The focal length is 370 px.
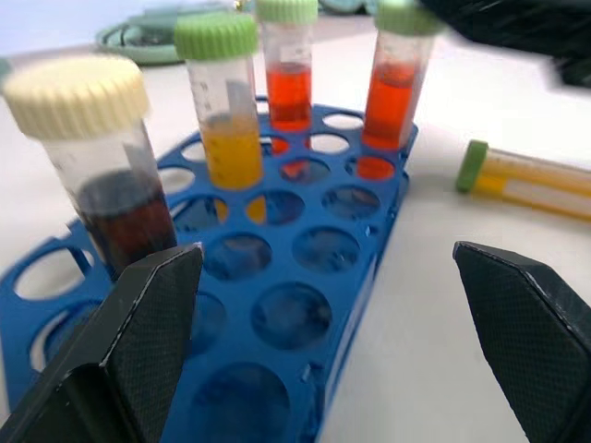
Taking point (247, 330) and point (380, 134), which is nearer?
point (247, 330)

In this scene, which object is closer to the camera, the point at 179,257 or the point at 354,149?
the point at 179,257

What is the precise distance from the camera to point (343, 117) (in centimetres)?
25.7

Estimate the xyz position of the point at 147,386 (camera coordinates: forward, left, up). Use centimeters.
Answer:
(6.5, 2.6, -2.9)

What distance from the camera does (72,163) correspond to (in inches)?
3.86

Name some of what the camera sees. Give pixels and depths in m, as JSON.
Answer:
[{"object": "yellow tube", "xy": [531, 181], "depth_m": 0.223}]

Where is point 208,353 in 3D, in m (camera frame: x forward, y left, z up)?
(0.110, 0.026, -0.040)

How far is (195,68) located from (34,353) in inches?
4.66

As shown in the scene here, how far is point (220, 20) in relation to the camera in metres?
0.144

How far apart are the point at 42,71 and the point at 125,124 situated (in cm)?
2.5

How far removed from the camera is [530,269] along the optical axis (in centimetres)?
7.2

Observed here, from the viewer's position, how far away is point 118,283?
0.071 meters

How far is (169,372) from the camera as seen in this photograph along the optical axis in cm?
7.5

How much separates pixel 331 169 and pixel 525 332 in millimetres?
138

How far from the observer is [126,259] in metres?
0.123

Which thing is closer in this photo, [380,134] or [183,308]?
[183,308]

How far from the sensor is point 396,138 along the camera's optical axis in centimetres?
20.7

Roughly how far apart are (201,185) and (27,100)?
100 mm
